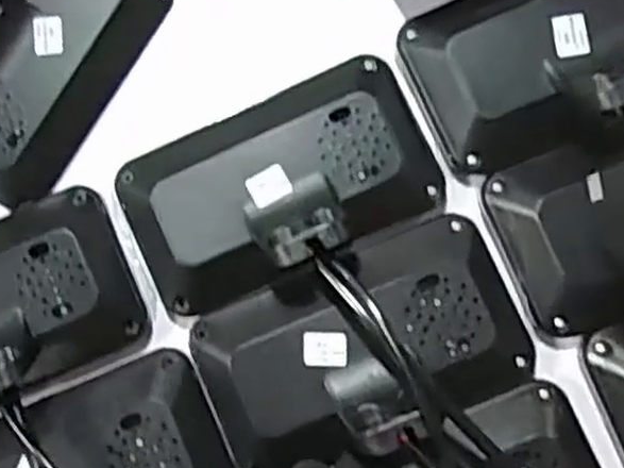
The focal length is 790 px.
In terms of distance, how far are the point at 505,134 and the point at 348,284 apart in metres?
0.119

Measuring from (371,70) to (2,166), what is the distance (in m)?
0.207

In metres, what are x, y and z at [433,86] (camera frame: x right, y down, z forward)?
(0.062, -0.077, 0.428)

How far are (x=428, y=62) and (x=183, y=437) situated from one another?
232mm

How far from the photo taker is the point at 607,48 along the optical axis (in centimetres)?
42.2

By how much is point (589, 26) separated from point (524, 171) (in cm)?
7.9

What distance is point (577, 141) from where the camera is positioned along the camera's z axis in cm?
42.5

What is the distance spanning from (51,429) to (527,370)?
24.3 centimetres

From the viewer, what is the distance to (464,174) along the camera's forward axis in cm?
43.7

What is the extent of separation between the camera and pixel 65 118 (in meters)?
0.431

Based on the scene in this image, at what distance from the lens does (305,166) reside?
410mm

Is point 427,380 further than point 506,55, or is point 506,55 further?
point 506,55

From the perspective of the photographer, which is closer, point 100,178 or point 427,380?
point 427,380

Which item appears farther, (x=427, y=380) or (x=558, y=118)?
(x=558, y=118)

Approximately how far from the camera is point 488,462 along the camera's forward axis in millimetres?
381

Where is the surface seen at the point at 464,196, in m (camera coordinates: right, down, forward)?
(0.080, -0.020, 0.438)

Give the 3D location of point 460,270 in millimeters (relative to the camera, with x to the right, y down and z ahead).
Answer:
(73, 18, 409)

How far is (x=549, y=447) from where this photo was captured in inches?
15.71

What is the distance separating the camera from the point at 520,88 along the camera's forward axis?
423 mm

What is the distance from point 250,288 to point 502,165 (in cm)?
14.6

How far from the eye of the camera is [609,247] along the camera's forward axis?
41.3cm
